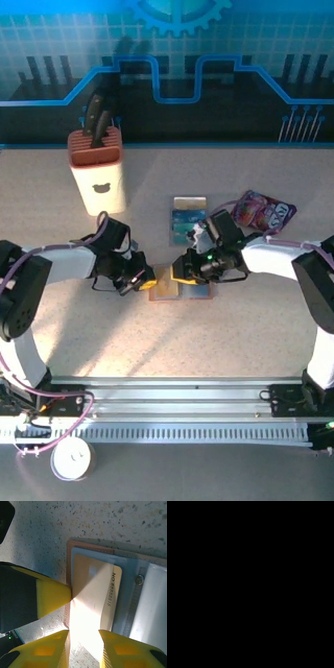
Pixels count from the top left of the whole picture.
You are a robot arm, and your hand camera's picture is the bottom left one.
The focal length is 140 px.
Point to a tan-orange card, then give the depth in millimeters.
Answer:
(91, 584), 123 millimeters

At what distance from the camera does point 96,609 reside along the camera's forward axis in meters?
0.125

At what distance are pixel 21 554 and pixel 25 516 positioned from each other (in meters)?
0.067

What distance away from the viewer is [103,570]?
10.9cm

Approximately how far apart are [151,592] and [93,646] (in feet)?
0.293

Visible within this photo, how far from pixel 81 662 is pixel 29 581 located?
0.124 meters

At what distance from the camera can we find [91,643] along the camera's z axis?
0.474 ft

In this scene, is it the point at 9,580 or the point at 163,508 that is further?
the point at 9,580

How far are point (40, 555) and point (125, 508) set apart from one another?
13.1cm

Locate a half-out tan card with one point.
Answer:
(91, 591)

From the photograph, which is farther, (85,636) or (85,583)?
(85,636)

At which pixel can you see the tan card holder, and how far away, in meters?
[150,602], 0.086 meters

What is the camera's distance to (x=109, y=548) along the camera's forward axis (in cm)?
10.5

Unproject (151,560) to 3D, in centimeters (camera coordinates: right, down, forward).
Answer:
(4.2, -1.5, 8.5)

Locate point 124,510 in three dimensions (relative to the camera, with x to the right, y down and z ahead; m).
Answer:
(0.027, -0.049, 0.090)

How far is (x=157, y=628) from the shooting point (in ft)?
0.284

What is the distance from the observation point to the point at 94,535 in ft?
0.369

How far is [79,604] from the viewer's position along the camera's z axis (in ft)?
0.466

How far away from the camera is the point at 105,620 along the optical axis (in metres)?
0.119

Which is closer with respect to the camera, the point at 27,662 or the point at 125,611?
the point at 27,662
